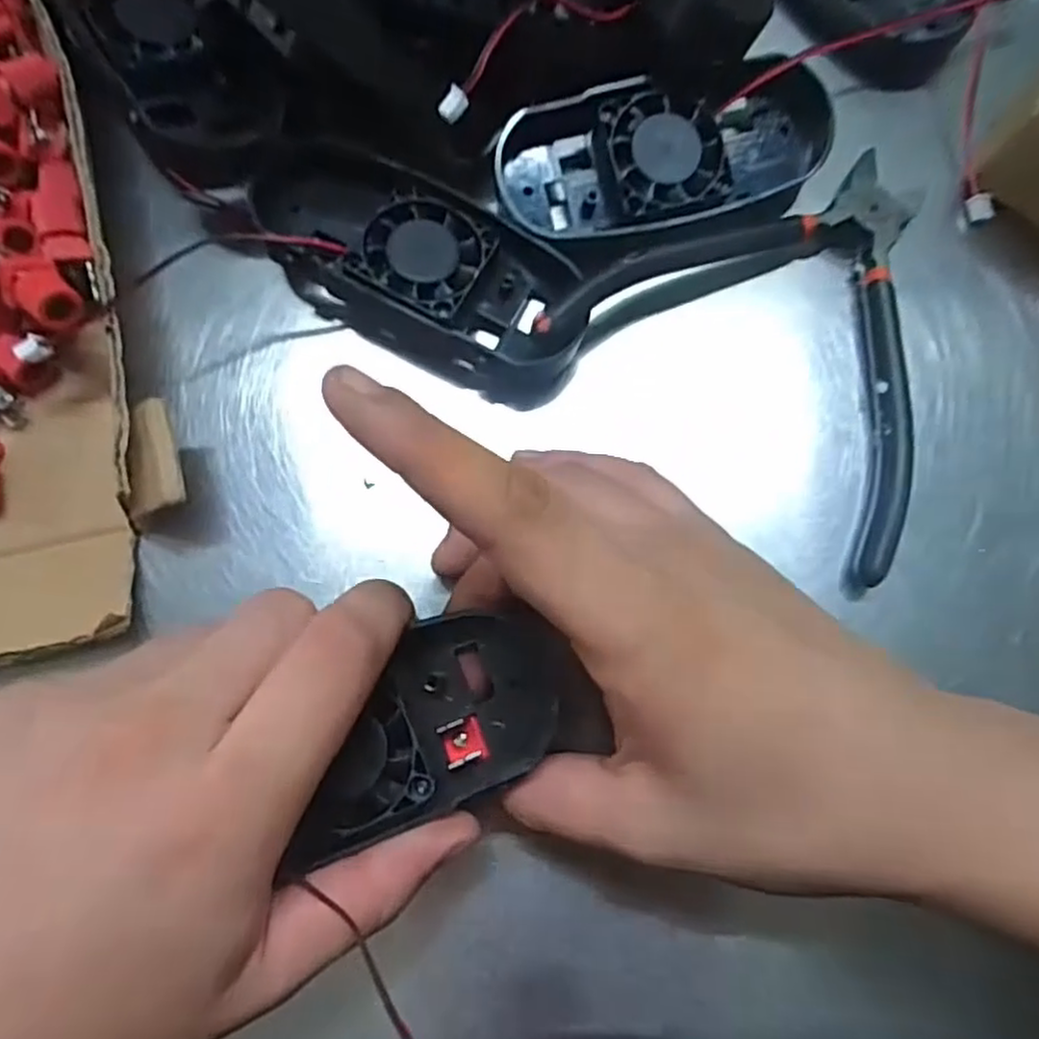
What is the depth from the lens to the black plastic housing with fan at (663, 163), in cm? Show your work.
Edges: (494, 178), (833, 126)
Actual span across the view ≈ 11.8 cm
Apparent span = √((833 − 494)² + (178 − 126)²) = 343 px
Focal length ≈ 710 px
Distance from the camera = focal length × actual span ÷ apparent span = 710 × 11.8 ÷ 343 = 24.4 cm
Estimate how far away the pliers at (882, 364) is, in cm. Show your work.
Edges: (568, 296), (883, 580)
Actual span across the view ≈ 13.8 cm
Apparent span = √((883 − 568)² + (580 − 296)²) = 424 px
Distance from the camera = focal length × actual span ÷ apparent span = 710 × 13.8 ÷ 424 = 23.1 cm
